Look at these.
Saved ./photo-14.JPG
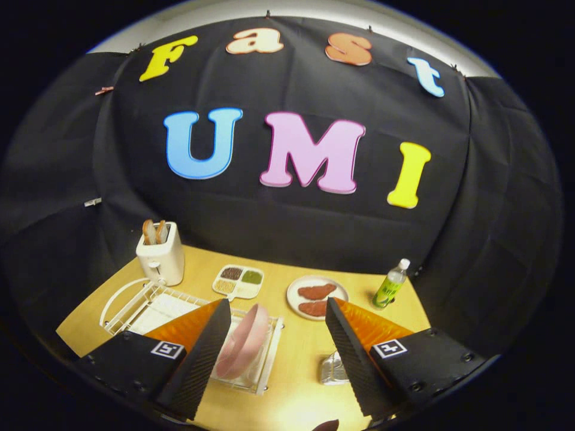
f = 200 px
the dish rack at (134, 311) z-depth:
14.3 inches
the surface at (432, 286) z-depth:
29.8 inches
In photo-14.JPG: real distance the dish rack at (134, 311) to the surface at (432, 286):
50.4 inches
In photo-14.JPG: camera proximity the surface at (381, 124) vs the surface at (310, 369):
The surface at (310, 369)
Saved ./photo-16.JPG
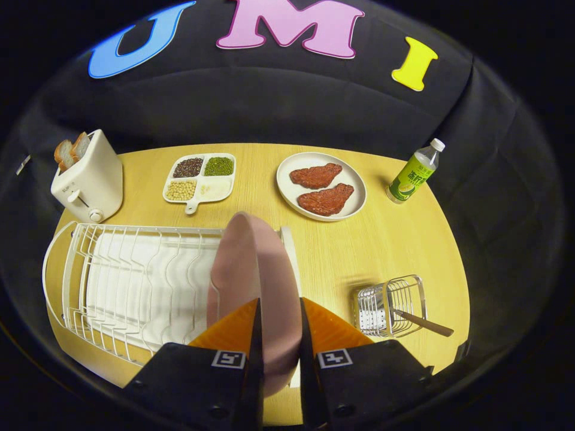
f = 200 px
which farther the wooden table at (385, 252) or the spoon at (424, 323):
The wooden table
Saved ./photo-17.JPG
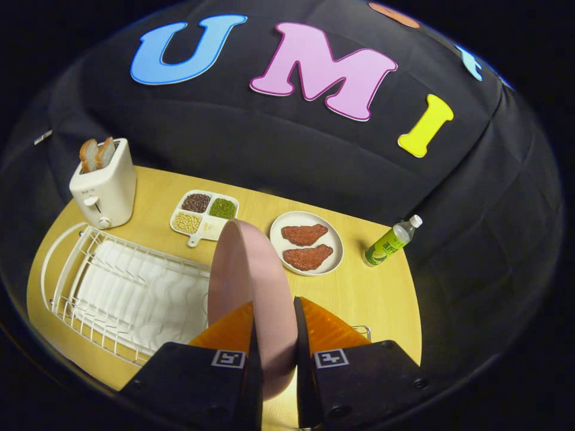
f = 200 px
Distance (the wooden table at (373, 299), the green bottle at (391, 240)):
7.2 inches
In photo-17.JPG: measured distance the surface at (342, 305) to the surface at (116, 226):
23.1 inches
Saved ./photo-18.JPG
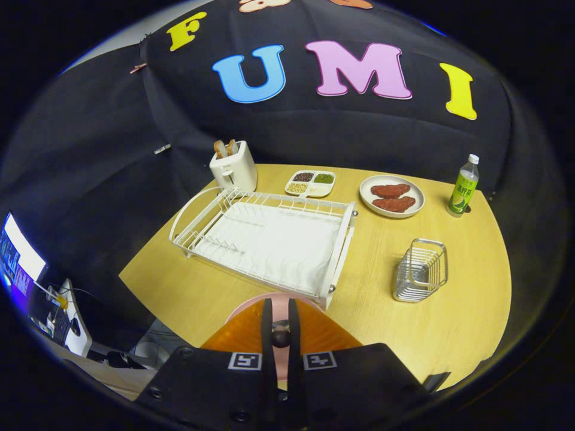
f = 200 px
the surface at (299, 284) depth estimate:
14.6 inches
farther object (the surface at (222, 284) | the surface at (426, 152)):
The surface at (426, 152)
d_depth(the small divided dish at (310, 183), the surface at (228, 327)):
22.2 inches
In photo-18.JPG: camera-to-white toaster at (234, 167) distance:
22.8 inches
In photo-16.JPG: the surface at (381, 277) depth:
12.9 inches
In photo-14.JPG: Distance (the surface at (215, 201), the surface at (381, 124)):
28.7 inches
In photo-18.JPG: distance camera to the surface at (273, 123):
29.3 inches
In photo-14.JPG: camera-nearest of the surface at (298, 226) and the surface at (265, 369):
The surface at (265, 369)
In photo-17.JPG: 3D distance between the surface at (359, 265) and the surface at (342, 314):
6.9 inches
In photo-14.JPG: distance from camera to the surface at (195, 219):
30.5 inches
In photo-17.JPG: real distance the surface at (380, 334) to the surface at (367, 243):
12.9 inches
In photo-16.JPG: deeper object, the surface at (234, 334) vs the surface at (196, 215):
The surface at (196, 215)
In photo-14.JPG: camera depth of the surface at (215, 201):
29.1 inches
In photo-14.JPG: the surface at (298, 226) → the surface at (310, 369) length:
22.8 inches
